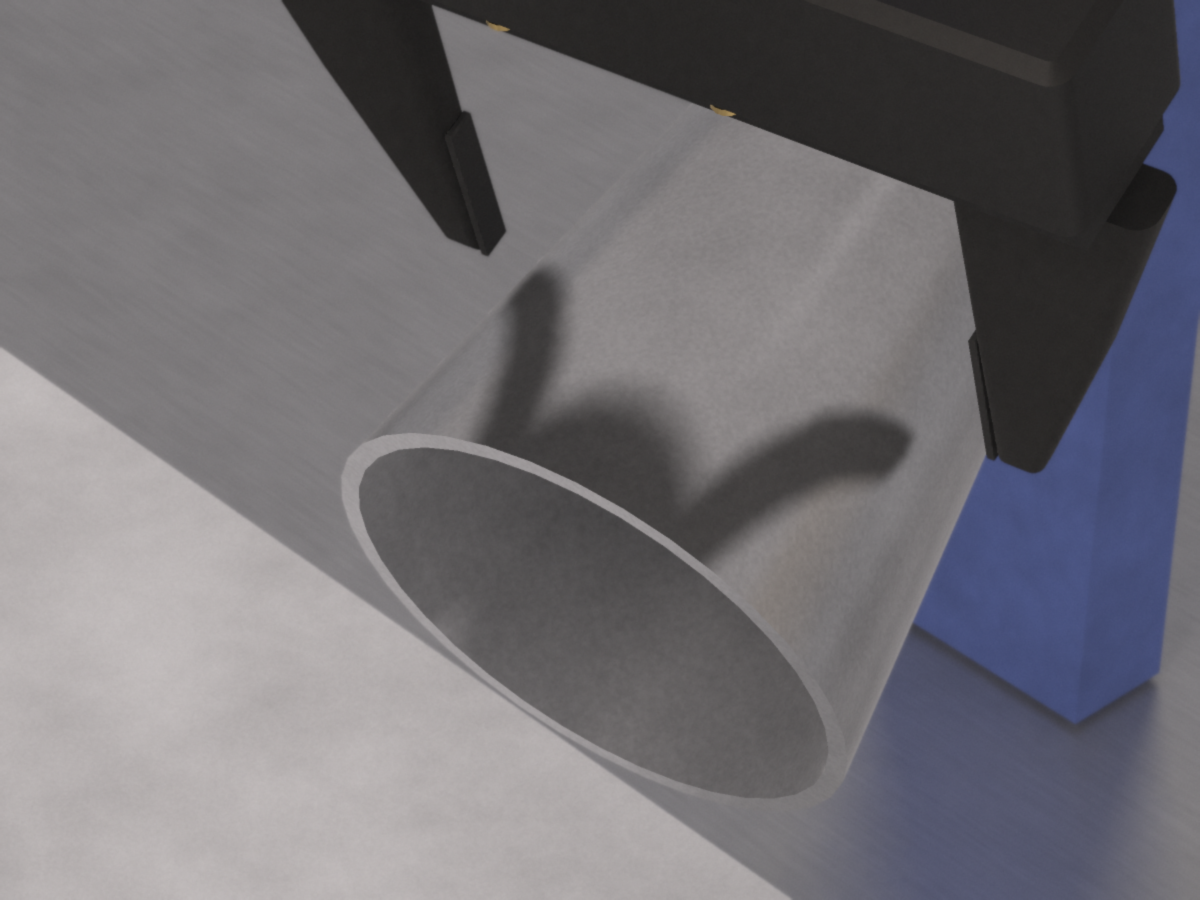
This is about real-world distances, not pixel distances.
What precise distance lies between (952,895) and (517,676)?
150.3 centimetres

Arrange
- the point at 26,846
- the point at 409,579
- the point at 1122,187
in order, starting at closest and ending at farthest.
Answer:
the point at 1122,187 → the point at 409,579 → the point at 26,846

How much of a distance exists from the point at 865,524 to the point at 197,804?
1.420 ft

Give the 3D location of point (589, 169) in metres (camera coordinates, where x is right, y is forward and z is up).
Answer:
(-0.007, 2.688, 0.180)

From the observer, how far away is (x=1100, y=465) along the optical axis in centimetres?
212.2

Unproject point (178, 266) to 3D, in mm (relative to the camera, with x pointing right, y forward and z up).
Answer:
(-260, 2586, 113)

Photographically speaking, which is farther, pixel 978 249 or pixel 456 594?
pixel 456 594

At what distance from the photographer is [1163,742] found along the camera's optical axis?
2.21m

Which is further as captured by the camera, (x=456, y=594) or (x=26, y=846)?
(x=26, y=846)

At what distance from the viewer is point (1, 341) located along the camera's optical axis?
251.4cm

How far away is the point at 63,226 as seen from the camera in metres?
2.62

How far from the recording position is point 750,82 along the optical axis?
51.5cm

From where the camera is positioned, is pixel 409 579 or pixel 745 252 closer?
pixel 745 252

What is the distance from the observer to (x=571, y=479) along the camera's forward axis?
21.93 inches

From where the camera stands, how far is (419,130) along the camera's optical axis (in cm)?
59.5

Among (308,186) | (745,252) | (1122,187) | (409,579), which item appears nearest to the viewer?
(1122,187)

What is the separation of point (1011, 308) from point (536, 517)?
111 millimetres

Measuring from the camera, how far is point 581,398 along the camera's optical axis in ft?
1.86

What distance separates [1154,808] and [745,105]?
5.522 feet

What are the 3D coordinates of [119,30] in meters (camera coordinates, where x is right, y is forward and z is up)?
(-0.324, 2.831, 0.283)

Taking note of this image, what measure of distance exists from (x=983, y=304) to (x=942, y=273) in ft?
0.14

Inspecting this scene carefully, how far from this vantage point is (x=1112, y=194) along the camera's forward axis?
512 millimetres

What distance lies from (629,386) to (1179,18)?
1.47 meters
